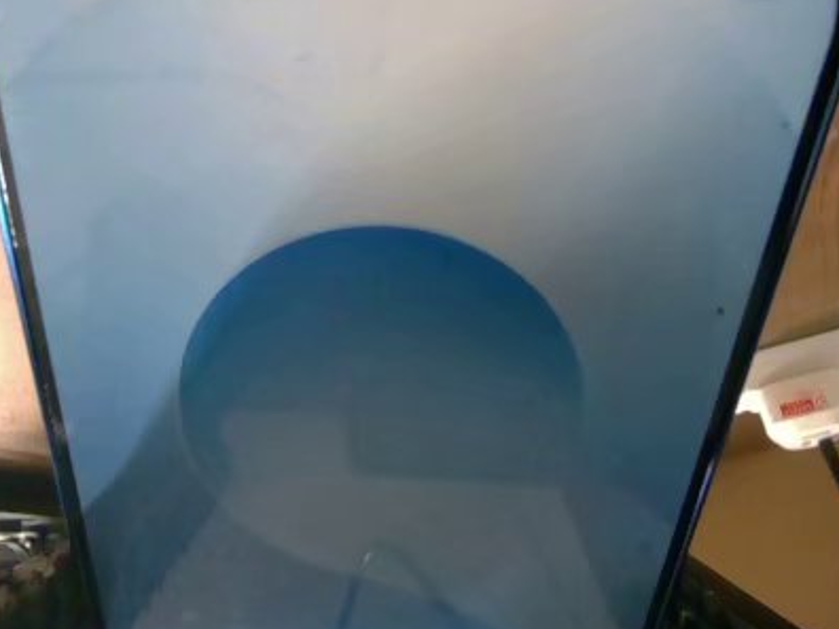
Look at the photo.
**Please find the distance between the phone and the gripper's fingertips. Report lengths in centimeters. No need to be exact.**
6 cm in a straight line.

